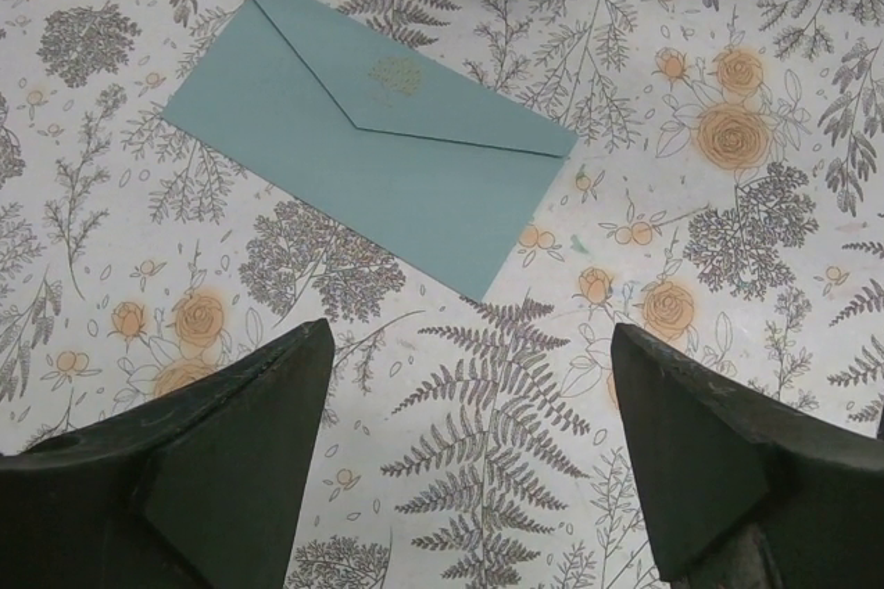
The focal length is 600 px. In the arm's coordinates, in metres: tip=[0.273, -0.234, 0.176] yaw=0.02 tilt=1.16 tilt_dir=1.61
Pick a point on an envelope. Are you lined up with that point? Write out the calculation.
Envelope: pixel (425, 160)
Going straight down, the gripper lands at: (485, 388)
Error right in the image ≈ -0.033 m
Error up in the image ≈ 0.125 m
Image right, in the arm's axes = (cos(yaw), sin(yaw)) = (cos(0.02), sin(0.02)) = (1.000, 0.020)
Image up, in the arm's axes = (-sin(yaw), cos(yaw)) = (-0.020, 1.000)
Move = error right × image right + error up × image up = -0.033 × (1.000, 0.020) + 0.125 × (-0.020, 1.000) = (-0.036, 0.124) m
Target = tip + move = (0.273, -0.234) + (-0.036, 0.124) = (0.237, -0.110) m
Length of the move = √((-0.036)² + 0.124²) = 0.129 m
Lined up (within 0.02 m)? 0.129 ≥ 0.02, so no
